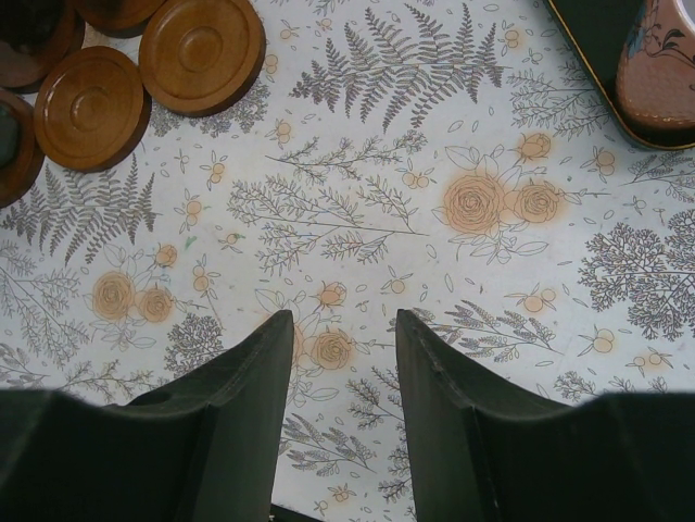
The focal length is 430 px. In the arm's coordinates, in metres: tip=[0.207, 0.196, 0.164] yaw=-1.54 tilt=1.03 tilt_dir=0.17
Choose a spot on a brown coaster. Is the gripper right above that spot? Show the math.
Brown coaster: at (201, 46)
Going straight down, the gripper lands at: (396, 324)
Gap right in the picture ≈ -0.154 m
Gap up in the picture ≈ 0.225 m
Picture right, in the arm's axes = (cos(yaw), sin(yaw)) = (cos(-1.54), sin(-1.54)) = (0.031, -1.000)
Picture up, in the arm's axes = (-sin(yaw), cos(yaw)) = (1.000, 0.031)
Move = gap right × picture right + gap up × picture up = -0.154 × (0.031, -1.000) + 0.225 × (1.000, 0.031) = (0.220, 0.161) m
Goal = tip + move = (0.207, 0.196) + (0.220, 0.161) = (0.427, 0.357) m
Distance to move = √(0.220² + 0.161²) = 0.273 m
Lined up (within 0.02 m)? 0.273 ≥ 0.02, so no
